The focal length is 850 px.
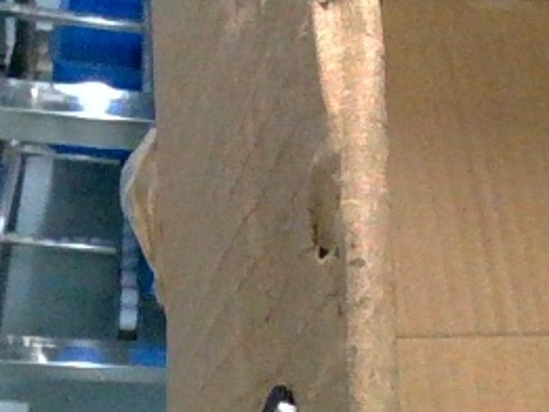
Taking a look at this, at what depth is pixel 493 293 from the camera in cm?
29.5

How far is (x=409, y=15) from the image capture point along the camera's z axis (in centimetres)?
33.9

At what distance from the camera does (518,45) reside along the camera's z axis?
1.139 ft

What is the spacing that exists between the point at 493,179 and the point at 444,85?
42mm

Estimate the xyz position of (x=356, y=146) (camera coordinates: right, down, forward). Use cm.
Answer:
(0.8, -0.6, 7.9)

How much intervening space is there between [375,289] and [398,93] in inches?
10.00

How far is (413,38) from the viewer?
13.19 inches

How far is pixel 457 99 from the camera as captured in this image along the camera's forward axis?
32.9 centimetres

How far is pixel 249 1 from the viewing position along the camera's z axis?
0.117 metres

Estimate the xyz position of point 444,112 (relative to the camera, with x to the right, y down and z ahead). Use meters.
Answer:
(0.065, -0.035, 0.325)

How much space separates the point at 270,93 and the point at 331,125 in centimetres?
2.5

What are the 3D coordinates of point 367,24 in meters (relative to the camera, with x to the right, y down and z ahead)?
(0.009, -0.018, 0.085)

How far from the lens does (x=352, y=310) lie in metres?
0.074

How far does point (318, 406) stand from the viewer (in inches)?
3.22

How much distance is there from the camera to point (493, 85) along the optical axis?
1.103 feet
